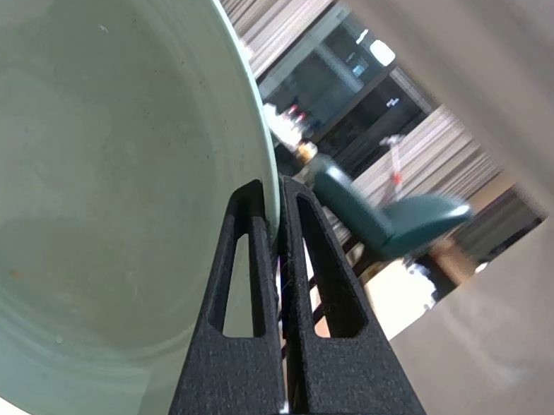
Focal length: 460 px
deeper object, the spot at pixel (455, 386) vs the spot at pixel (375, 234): The spot at pixel (375, 234).
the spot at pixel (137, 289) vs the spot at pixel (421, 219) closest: The spot at pixel (137, 289).
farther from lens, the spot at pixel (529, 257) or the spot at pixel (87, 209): The spot at pixel (529, 257).
